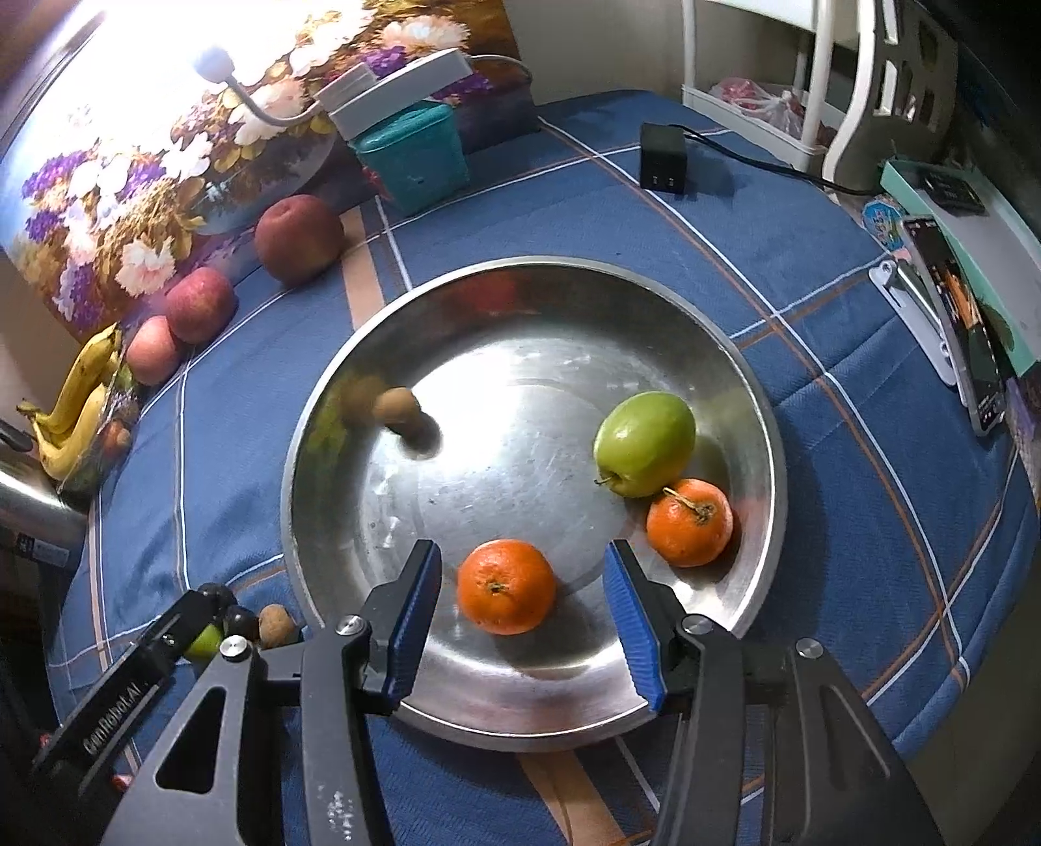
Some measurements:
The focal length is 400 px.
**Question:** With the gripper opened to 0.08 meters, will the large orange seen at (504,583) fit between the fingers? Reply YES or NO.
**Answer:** YES

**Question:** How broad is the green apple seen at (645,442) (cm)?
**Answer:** 3.9 centimeters

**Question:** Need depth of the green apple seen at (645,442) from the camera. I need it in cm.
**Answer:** 15.1 centimeters

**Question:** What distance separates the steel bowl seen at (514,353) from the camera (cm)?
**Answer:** 21.9 centimeters

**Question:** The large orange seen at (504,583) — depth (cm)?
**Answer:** 14.3 centimeters

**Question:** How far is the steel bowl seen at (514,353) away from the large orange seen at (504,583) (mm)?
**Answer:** 128 millimeters

